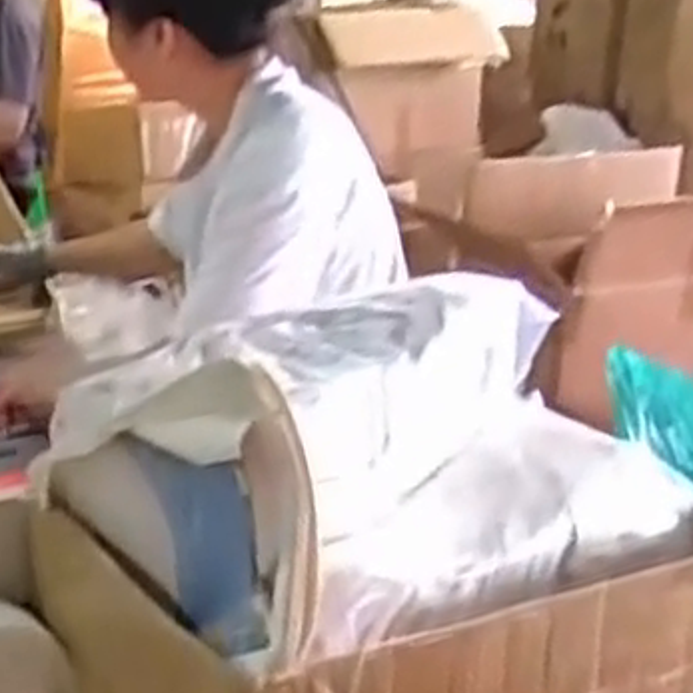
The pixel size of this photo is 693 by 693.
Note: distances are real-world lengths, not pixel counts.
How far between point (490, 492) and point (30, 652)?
12.76 inches

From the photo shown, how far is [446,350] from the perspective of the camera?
35.92 inches

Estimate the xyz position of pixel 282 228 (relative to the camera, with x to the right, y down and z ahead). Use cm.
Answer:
(-6.9, -12.4, 143.9)

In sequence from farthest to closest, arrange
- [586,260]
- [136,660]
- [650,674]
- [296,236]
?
1. [586,260]
2. [296,236]
3. [650,674]
4. [136,660]

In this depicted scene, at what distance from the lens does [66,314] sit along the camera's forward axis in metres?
2.165

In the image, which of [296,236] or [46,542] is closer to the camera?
[46,542]

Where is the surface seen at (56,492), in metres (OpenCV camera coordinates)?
(-0.189, 0.095, 0.860)

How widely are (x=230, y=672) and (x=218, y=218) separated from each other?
2.828ft

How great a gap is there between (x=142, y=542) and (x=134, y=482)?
4.1cm

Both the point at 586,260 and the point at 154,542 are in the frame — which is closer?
the point at 154,542

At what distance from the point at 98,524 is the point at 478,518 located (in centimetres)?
24.5

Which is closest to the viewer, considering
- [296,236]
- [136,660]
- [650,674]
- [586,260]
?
[136,660]

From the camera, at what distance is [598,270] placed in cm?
206.1

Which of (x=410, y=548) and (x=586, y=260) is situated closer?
(x=410, y=548)

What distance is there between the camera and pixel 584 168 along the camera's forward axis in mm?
2362

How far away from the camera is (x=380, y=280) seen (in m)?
1.545

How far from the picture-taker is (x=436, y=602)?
2.629 feet

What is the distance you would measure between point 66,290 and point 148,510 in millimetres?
1450

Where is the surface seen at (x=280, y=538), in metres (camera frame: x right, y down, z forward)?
(-0.035, 0.101, 0.705)

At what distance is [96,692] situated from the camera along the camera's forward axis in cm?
83.5

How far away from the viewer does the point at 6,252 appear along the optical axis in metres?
1.832

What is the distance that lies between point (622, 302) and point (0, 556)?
1.336 metres

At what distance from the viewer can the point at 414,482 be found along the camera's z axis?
89.2cm
